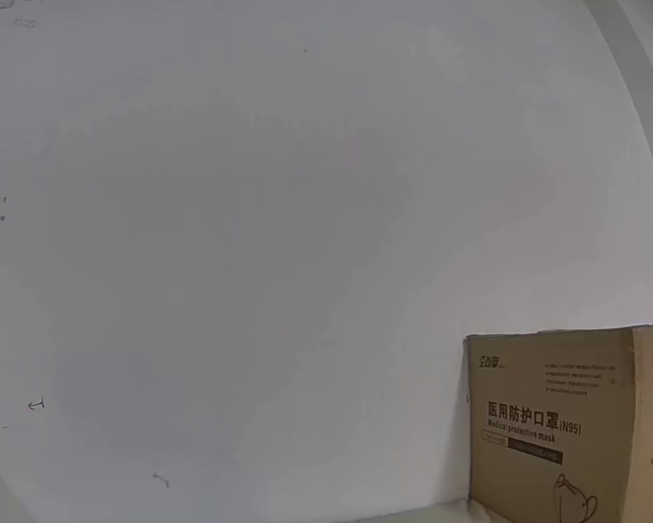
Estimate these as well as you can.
Of the spot at (382,74) and the spot at (53,116), the one sitting further away is the spot at (382,74).
Seen from the camera, the spot at (568,208) lies at a depth of 1.50 meters.
In this image, the depth of the spot at (351,163) is roughly 1.27 meters.
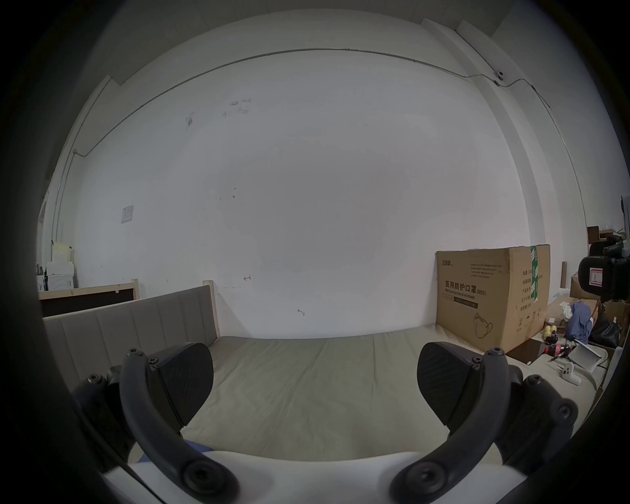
Of the spot at (269,239) and the spot at (307,406), the one sitting further away is the spot at (269,239).
Seen from the camera, the spot at (249,271) lies at a depth of 1.13 meters.
In this image, the depth of the spot at (323,400) is roughly 0.51 meters.
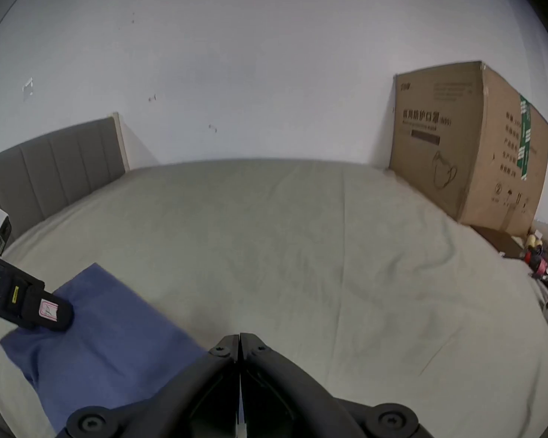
Of the spot at (388,135) and the spot at (300,315), the one sitting further away is the spot at (388,135).
Seen from the camera, the spot at (206,94) lies at a depth of 0.93 meters.
In this image, the depth of the spot at (296,262) is roughly 0.33 meters.
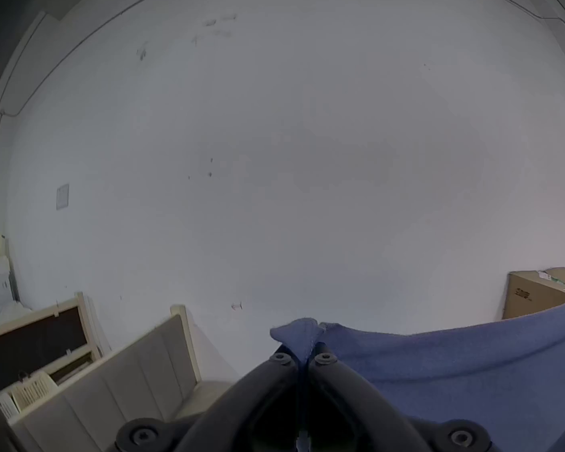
Of the spot at (124,324) and the spot at (408,163), the one sitting further away is the spot at (124,324).
Seen from the camera, the spot at (217,163) lies at a depth of 0.90 meters.
In this image, the depth of the spot at (194,373) is roughly 0.89 meters.
